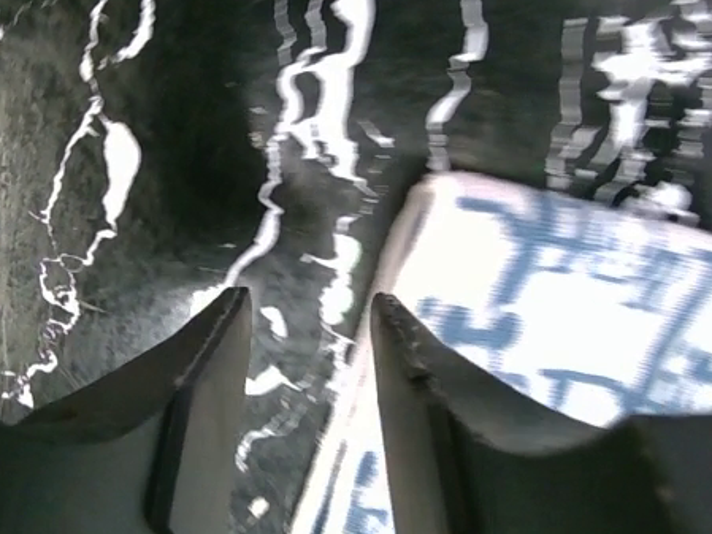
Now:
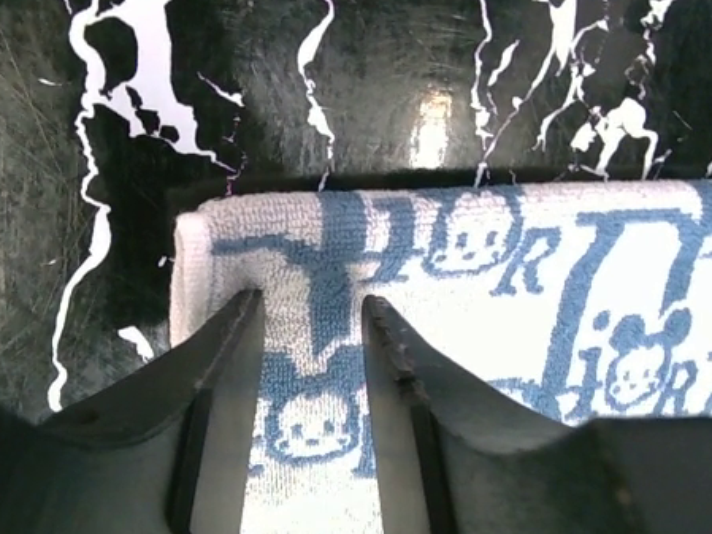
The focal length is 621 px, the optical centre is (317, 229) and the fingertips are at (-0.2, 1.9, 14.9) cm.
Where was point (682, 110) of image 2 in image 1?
[703, 192]
